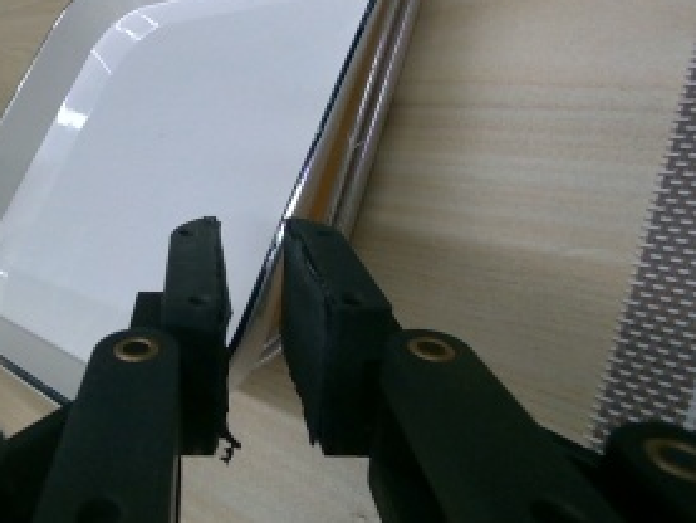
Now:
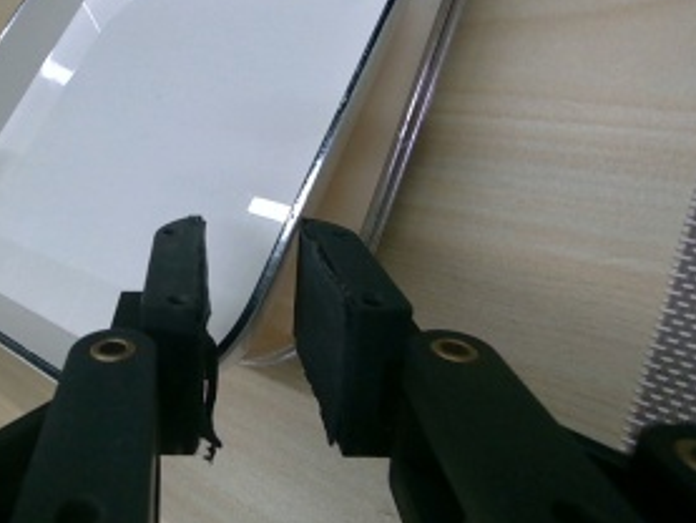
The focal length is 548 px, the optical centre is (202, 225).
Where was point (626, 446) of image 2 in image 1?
[592, 445]
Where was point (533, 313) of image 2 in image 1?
[498, 309]
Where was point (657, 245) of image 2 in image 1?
[620, 233]
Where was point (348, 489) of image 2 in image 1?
[323, 492]
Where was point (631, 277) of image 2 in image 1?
[595, 268]
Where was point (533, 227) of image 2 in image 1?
[497, 220]
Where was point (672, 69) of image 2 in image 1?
[634, 45]
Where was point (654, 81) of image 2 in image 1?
[616, 60]
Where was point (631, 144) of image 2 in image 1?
[594, 128]
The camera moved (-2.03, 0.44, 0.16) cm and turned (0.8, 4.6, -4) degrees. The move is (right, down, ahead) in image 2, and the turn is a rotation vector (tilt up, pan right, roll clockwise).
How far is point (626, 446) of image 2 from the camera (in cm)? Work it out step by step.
In image 1: (592, 445)
Lens distortion: small
Corrected for the turn = (592, 445) rotated by (-0.8, -4.6, 4) degrees = (516, 467)
Parallax in x = 516 − 626 = -110 px
Pixels from centre = 516 − 202 = 314 px
Depth = (focal length × move right − pixels from centre × move ahead) / parallax = (548 × (-2.03) − 314 × 0.16) / (-110) = (-1112.44 − 50.24) / (-110) = -1162.68 / (-110) = 10.6 cm
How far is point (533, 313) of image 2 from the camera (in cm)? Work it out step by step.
In image 1: (498, 309)
Lens distortion: small
Corrected for the turn = (498, 309) rotated by (-0.8, -4.6, 4) degrees = (438, 332)
Parallax in x = 438 − 533 = -95 px
Pixels from centre = 438 − 202 = 236 px
Depth = (focal length × move right − pixels from centre × move ahead) / parallax = (548 × (-2.03) − 236 × 0.16) / (-95) = (-1112.44 − 37.76) / (-95) = -1150.2 / (-95) = 12.1 cm
